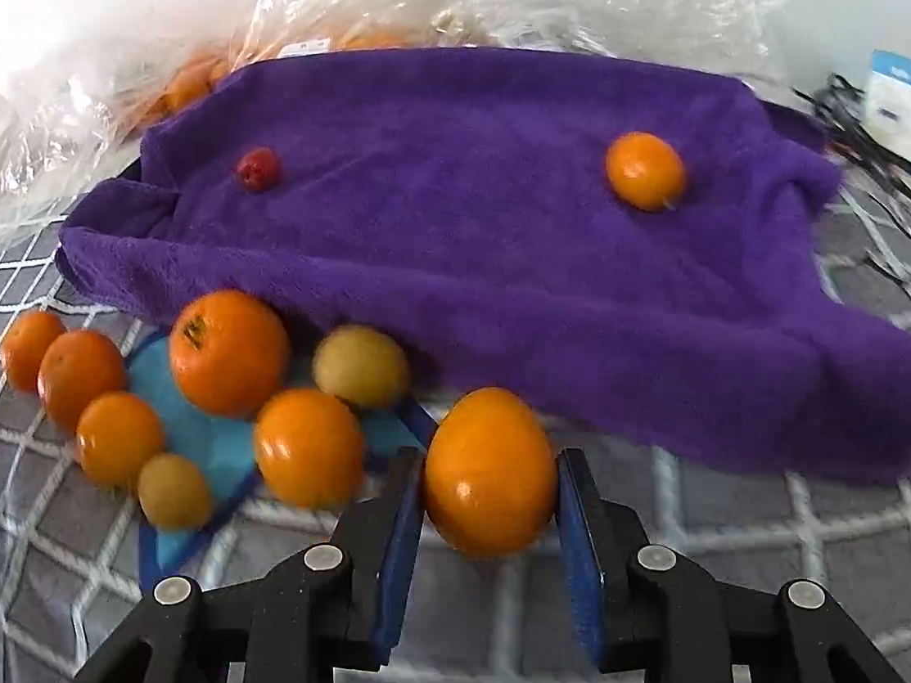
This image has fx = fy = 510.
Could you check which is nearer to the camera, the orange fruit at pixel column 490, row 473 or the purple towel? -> The orange fruit
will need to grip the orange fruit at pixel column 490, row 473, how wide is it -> 2.8 centimeters
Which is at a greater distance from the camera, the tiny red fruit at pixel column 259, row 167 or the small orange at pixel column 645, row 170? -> The tiny red fruit
